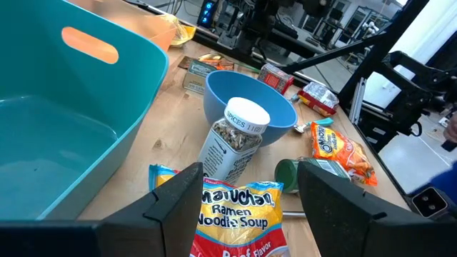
lateral correction for the packet seen at (239, 214): left by 0.003 m
lateral correction for the white-lidded spice jar seen at (232, 139): left by 0.009 m
depth at the packet seen at (239, 214): 0.191 m
fingertip approach distance the white-lidded spice jar seen at (232, 139): 0.107 m
